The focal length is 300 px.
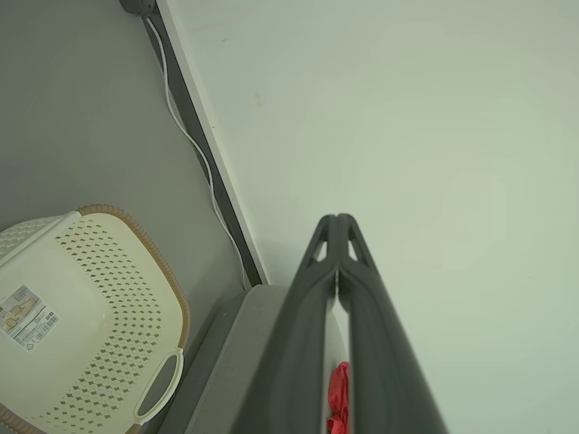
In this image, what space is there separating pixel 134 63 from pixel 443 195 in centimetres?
63.9

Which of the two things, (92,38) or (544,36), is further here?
(92,38)

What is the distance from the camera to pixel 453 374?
40.11 inches

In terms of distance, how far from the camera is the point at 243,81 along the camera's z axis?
0.57m

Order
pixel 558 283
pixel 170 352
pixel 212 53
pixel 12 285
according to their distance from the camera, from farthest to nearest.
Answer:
pixel 558 283 > pixel 212 53 > pixel 170 352 > pixel 12 285

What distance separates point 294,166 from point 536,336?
0.85 m

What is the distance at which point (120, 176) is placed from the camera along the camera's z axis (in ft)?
1.68

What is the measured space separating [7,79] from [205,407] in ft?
1.82

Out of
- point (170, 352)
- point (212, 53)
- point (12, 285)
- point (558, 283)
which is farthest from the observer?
point (558, 283)

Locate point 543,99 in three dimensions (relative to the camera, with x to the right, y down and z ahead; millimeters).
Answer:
(419, -196, 430)

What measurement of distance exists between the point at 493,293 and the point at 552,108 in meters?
0.49

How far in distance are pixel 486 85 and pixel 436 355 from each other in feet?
2.91

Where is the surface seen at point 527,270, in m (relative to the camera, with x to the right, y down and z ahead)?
(0.571, 0.132, 0.645)

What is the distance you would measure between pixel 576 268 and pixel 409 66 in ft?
2.02

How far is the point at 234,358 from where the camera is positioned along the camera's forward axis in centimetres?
59.1

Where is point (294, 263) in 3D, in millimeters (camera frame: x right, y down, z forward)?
(14, 134, 860)

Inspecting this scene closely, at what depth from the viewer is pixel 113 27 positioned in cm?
49.0

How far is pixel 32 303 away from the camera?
39.6 cm

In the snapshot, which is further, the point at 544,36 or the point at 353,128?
the point at 353,128

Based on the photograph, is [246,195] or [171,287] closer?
[171,287]

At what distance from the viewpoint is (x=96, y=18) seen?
0.46 metres

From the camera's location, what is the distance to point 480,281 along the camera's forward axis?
706mm

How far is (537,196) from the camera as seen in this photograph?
0.53 metres
